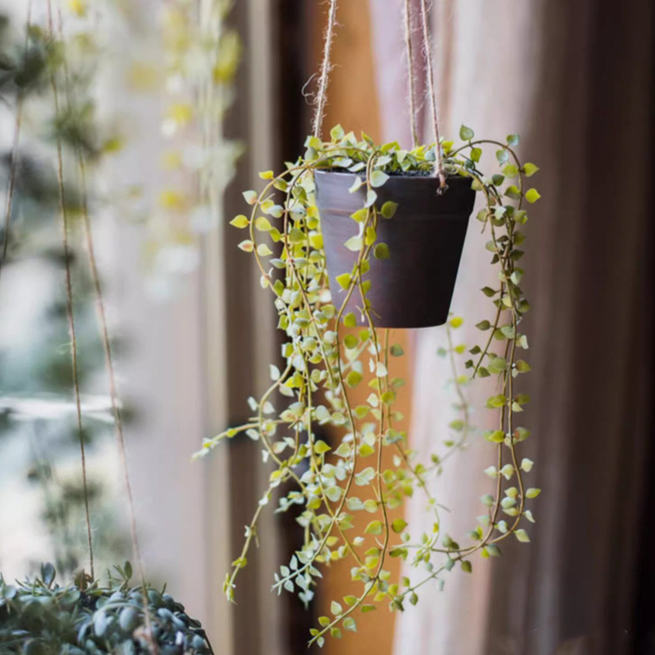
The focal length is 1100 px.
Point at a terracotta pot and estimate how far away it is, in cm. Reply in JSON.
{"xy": [407, 243], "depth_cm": 74.6}
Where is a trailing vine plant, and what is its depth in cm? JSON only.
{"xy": [370, 365], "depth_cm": 75.9}
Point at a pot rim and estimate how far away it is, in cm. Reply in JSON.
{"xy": [396, 175], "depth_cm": 75.9}
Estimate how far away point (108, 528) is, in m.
0.877
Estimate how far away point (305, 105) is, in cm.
106.8
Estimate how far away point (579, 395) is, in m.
1.076
